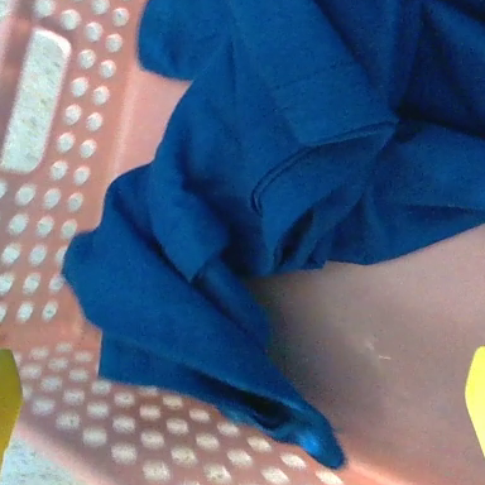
| fingertips to the blue cloth at [450, 15] (millimeters) | right 76, up 50, forward 118 |
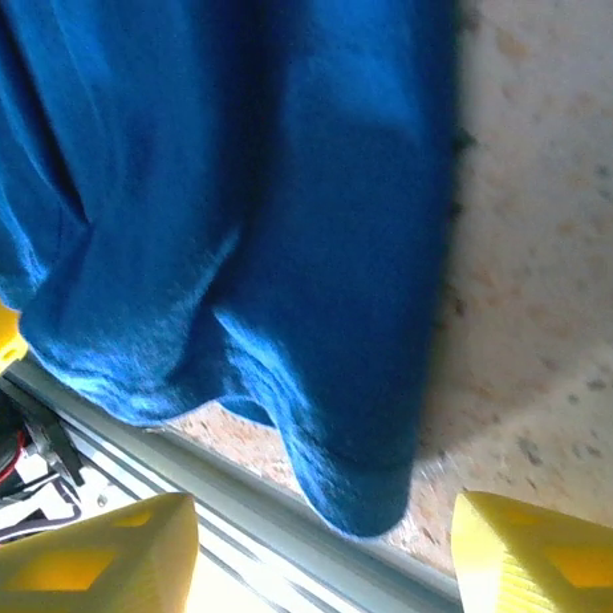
| fingertips to the blue fabric at [201, 186] (millimeters) | left 21, up 54, forward 21 |
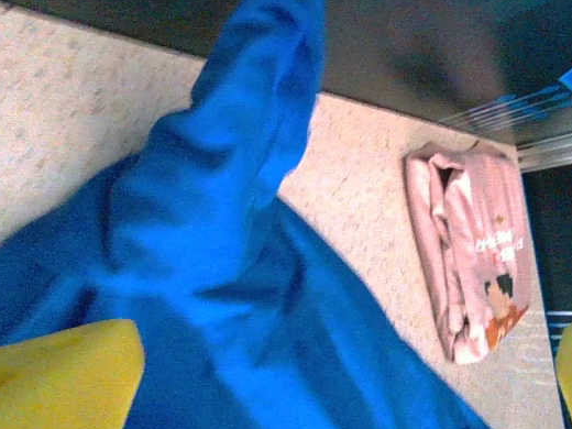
| fingertips to the blue cloth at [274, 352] (millimeters) | left 42, down 122, forward 106 |
